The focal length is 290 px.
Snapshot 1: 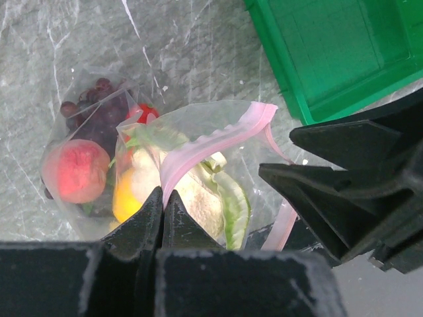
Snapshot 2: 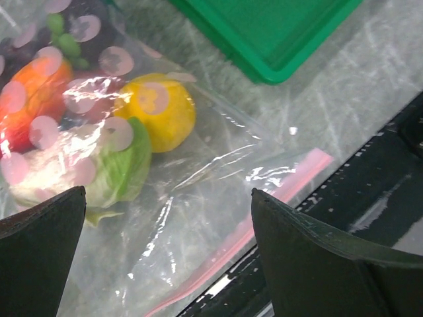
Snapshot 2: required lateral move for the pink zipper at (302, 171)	right
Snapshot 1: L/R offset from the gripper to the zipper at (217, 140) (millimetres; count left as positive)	-25
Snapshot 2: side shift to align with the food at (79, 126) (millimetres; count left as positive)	+72
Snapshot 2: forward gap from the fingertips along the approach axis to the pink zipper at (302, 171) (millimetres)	45
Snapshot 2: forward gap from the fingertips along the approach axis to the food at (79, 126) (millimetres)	77
